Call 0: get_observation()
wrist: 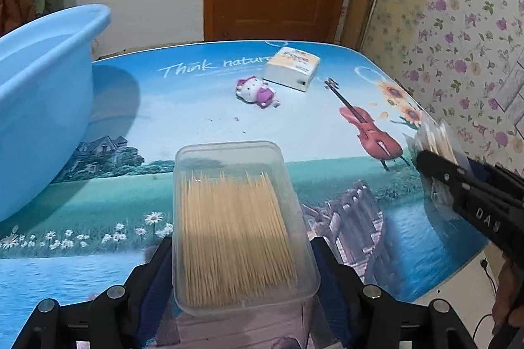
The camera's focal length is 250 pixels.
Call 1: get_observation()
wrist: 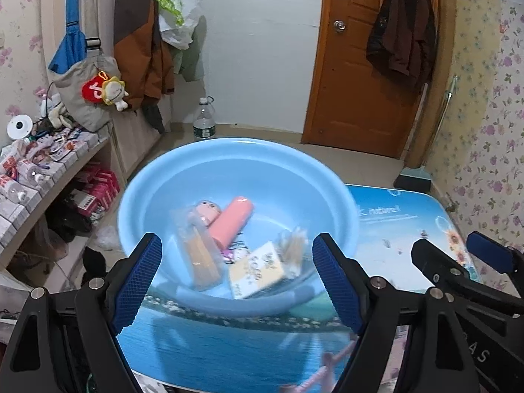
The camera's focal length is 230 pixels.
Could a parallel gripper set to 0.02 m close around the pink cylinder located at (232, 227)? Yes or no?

No.

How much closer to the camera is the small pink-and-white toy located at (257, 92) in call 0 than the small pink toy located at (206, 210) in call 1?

0.095 m.

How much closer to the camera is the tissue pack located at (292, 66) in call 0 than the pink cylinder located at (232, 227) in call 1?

0.056 m.

